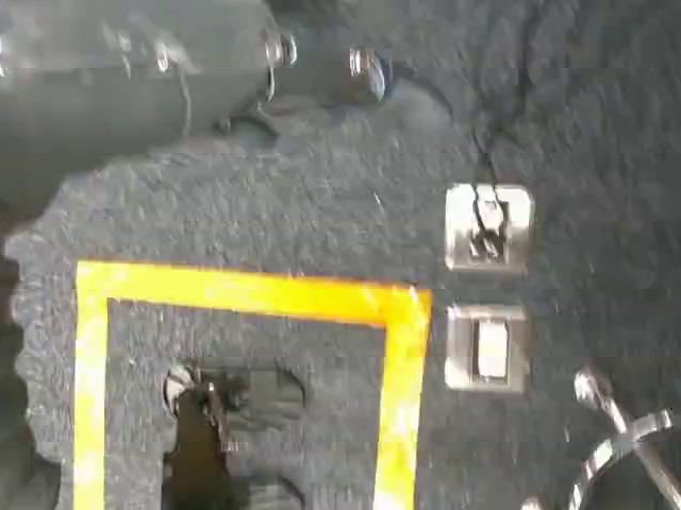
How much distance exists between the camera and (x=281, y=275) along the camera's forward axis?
70.6cm

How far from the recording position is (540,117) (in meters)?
0.623

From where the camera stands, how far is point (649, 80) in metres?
0.597

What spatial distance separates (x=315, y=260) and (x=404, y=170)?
18.9 centimetres

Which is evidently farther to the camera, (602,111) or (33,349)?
(33,349)

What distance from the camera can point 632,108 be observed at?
0.602m

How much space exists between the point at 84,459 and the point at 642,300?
3.054 feet

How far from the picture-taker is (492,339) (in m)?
0.650

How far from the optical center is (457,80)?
2.109ft

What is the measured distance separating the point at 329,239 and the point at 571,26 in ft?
1.455

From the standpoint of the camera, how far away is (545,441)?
64.5 cm

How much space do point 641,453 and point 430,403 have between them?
0.265 m

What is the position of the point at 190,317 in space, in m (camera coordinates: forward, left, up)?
(0.739, 0.243, -0.101)

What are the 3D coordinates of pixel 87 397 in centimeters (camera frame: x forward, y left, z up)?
(78.6, 44.0, -25.0)

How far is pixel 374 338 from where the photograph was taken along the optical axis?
2.244 feet

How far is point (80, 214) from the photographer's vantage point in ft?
2.513

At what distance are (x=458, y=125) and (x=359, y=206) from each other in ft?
0.594

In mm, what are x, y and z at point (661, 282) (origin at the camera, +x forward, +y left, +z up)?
(606, -430, -37)

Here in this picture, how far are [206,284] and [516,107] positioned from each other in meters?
0.532
